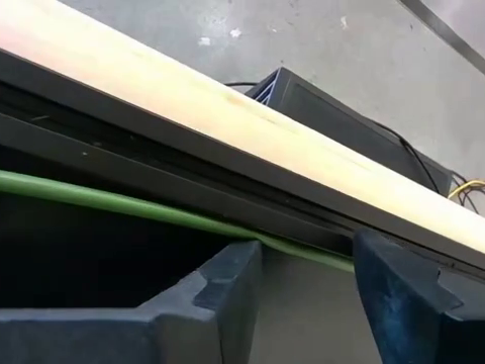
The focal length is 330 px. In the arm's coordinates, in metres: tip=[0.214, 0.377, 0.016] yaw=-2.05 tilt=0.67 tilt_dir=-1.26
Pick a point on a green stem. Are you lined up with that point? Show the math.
Green stem: at (104, 197)
Where the gripper would land if lowered straight down: (308, 242)
Offset right in the image ≈ -0.062 m
Offset up in the image ≈ 0.013 m
Image right, in the arm's axes = (cos(yaw), sin(yaw)) = (cos(-2.05), sin(-2.05)) = (-0.461, -0.887)
Image up, in the arm's axes = (-sin(yaw), cos(yaw)) = (0.887, -0.461)
Move = offset right × image right + offset up × image up = -0.062 × (-0.461, -0.887) + 0.013 × (0.887, -0.461) = (0.040, 0.049) m
Target = tip + move = (0.214, 0.377) + (0.040, 0.049) = (0.254, 0.426) m
Distance to move = √(0.040² + 0.049²) = 0.063 m
Lined up (within 0.02 m)? 0.063 ≥ 0.02, so no
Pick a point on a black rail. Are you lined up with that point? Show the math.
Black rail: at (155, 131)
Where the gripper would land if lowered straight down: (308, 242)
Offset right in the image ≈ -0.050 m
Offset up in the image ≈ 0.031 m
Image right, in the arm's axes = (cos(yaw), sin(yaw)) = (cos(-2.05), sin(-2.05)) = (-0.461, -0.887)
Image up, in the arm's axes = (-sin(yaw), cos(yaw)) = (0.887, -0.461)
Move = offset right × image right + offset up × image up = -0.050 × (-0.461, -0.887) + 0.031 × (0.887, -0.461) = (0.051, 0.030) m
Target = tip + move = (0.214, 0.377) + (0.051, 0.030) = (0.265, 0.407) m
Distance to move = √(0.051² + 0.030²) = 0.059 m
Lined up (within 0.02 m)? 0.059 ≥ 0.02, so no
